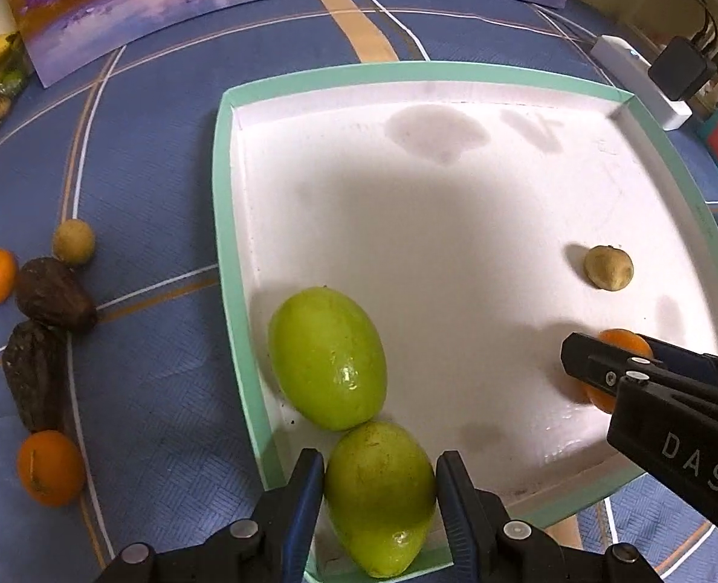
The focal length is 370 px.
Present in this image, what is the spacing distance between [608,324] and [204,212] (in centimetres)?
21.1

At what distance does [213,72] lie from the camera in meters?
0.21

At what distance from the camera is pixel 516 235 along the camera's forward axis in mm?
173

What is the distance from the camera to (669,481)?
53 millimetres

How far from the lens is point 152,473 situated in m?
0.13

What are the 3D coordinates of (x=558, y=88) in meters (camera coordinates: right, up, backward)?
(0.133, 0.149, -0.204)

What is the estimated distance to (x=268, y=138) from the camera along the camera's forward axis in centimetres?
18.8

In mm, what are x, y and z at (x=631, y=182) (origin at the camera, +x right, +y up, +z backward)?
(185, 86, -199)

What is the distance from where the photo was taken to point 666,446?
56 millimetres

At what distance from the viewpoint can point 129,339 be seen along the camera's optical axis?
0.487 feet

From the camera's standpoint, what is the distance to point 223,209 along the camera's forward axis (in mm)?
144

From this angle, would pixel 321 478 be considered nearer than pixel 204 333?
Yes

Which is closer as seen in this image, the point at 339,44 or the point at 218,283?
the point at 218,283

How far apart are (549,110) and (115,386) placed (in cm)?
30.9

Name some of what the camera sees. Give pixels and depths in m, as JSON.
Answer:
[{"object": "small yellow fruit", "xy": [74, 242], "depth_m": 0.149}, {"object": "white tray", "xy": [225, 190], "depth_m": 0.150}, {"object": "green mango", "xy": [382, 504], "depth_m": 0.094}]

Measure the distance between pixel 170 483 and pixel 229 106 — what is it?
0.597 feet

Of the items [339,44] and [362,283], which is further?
[339,44]

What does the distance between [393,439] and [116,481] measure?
127 mm
